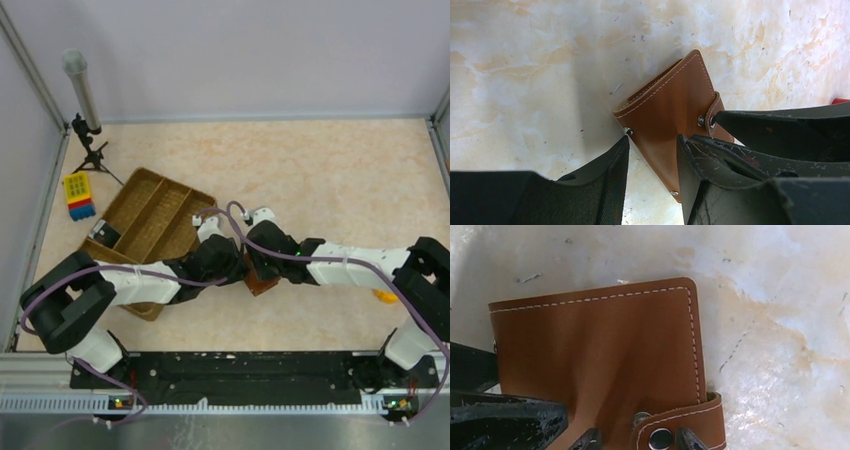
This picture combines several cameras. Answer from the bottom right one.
Aligning the TCP with the brown card holder at (600, 342) requires a shift to the left.
Seen from the camera, the brown card holder at (600, 342) lies at a depth of 0.144 m.
